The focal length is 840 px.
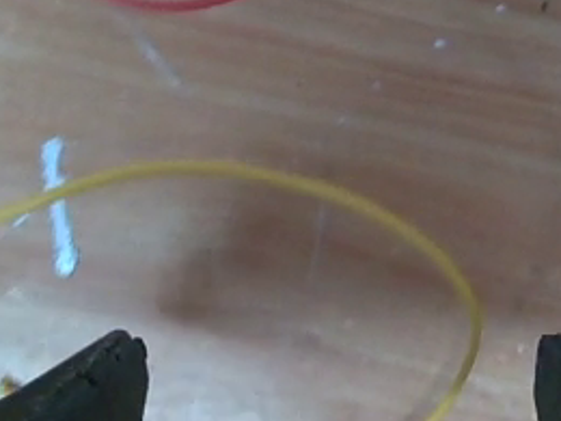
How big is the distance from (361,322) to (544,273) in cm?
3.6

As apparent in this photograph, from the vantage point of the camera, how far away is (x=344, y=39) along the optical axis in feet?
0.48

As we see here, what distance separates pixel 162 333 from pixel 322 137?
0.05 meters

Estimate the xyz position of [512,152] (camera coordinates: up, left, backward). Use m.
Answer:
(0.011, -0.042, -0.150)

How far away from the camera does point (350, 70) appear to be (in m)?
0.15

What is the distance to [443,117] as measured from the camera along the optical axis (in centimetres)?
14.9

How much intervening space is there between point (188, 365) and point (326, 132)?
0.176 ft

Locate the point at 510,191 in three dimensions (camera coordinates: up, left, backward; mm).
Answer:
(4, -42, -151)

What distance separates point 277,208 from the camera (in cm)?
15.6

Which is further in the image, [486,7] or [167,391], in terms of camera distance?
[167,391]

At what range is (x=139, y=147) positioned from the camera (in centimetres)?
15.6

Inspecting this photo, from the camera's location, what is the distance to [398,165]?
0.499 ft

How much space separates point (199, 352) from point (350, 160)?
4.8cm

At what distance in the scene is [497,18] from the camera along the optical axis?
14.4 centimetres

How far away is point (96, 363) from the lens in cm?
12.8

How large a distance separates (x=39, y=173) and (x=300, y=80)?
0.169 feet

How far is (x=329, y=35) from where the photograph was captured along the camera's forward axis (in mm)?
147

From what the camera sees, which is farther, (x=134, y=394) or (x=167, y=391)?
(x=167, y=391)

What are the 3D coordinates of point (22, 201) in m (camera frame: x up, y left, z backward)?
(0.001, 0.048, -0.161)

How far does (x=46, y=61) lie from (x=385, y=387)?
88mm
